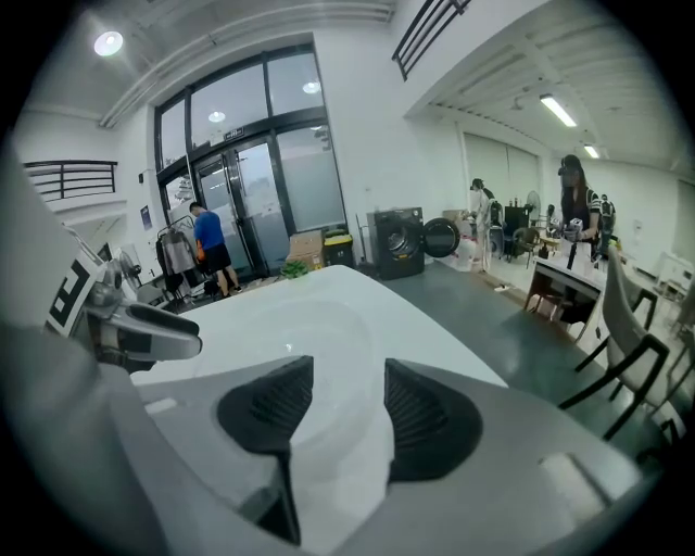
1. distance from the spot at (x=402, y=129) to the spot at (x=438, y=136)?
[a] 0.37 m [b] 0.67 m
b
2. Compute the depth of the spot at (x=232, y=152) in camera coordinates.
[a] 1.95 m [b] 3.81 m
a
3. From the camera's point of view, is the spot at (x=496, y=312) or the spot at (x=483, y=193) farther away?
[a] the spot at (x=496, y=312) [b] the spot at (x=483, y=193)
b
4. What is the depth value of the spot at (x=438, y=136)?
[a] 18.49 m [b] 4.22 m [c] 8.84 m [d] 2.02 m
d
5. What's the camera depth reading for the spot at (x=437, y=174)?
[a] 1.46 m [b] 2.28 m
b
